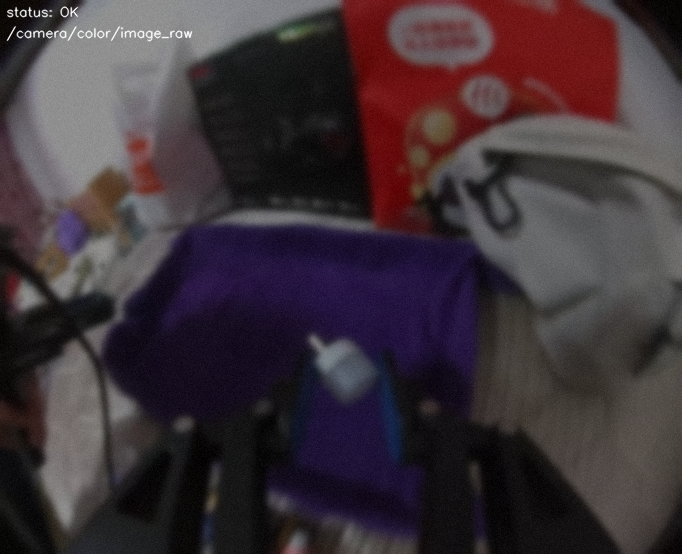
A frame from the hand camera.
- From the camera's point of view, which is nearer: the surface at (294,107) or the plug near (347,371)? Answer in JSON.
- {"result": "plug near (347,371)"}
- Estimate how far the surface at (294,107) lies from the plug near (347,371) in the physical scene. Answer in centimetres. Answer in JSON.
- {"result_cm": 24.3}
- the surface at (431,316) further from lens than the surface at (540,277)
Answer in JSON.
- {"result": true}
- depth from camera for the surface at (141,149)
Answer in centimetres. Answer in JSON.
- {"result_cm": 22.6}
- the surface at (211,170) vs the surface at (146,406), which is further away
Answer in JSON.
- {"result": "surface at (211,170)"}
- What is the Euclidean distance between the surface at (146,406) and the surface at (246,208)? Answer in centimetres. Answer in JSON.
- {"result_cm": 29.5}
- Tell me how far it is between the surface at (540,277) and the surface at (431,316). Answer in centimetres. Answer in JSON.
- {"result_cm": 9.2}
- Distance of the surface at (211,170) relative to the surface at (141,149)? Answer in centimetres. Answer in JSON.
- {"result_cm": 11.3}
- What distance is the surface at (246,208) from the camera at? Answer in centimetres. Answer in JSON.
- {"result_cm": 35.5}
